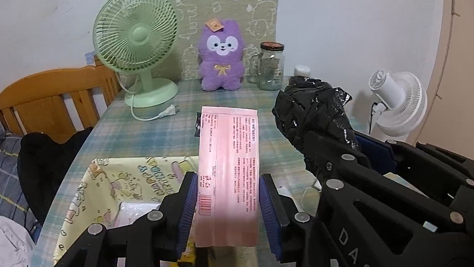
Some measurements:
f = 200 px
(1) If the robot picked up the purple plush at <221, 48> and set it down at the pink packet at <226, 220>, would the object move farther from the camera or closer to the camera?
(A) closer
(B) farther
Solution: A
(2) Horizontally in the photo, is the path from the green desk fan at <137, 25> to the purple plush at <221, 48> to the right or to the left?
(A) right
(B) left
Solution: A
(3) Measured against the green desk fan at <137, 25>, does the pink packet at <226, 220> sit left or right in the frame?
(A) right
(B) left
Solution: A
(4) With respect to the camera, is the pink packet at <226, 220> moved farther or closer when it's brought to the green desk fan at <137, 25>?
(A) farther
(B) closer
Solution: A
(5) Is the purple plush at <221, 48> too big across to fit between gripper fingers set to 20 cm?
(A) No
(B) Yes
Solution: A
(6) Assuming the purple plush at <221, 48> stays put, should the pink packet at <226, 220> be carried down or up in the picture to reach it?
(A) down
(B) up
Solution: B
